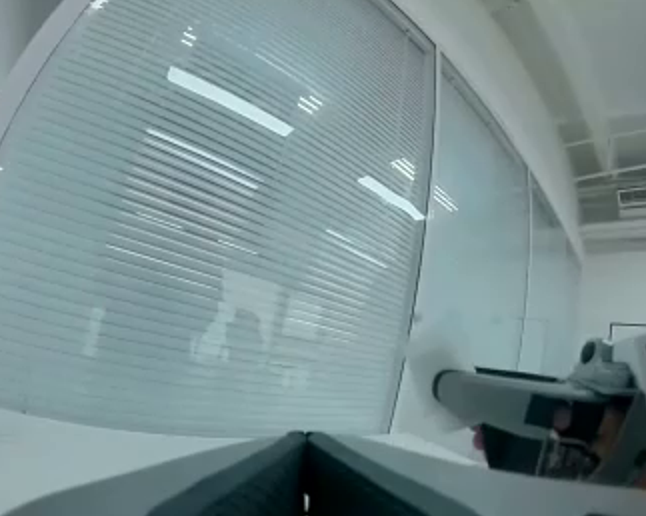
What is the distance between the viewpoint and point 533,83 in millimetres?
2214

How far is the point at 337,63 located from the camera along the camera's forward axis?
0.822 m

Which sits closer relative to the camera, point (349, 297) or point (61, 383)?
point (61, 383)

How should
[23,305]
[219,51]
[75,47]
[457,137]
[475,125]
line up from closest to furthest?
[23,305]
[75,47]
[219,51]
[457,137]
[475,125]

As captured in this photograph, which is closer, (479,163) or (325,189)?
(325,189)

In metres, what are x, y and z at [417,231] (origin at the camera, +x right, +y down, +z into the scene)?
(0.302, -0.089, 0.957)

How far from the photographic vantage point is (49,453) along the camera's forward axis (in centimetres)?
27.1

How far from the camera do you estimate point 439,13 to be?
1.266 meters

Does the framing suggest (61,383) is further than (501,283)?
No

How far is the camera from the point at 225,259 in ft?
1.928

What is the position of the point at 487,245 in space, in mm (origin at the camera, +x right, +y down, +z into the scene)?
(734, -65, 1276)

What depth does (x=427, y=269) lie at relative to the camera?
0.976 metres

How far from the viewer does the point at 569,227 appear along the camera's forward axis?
243.6 centimetres

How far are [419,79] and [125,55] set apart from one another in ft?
3.326

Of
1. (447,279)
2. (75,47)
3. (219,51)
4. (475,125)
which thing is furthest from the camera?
(475,125)

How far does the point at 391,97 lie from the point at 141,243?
889mm

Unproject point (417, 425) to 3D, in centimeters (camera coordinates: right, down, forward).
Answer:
(32.5, 55.8, 91.3)

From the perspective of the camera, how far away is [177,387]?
506 millimetres

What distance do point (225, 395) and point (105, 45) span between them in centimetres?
76.4

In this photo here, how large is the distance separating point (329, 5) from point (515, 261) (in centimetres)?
144.9

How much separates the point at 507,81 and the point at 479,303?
157.8 centimetres

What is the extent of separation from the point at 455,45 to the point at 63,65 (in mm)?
1627

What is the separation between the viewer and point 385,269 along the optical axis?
0.859 m
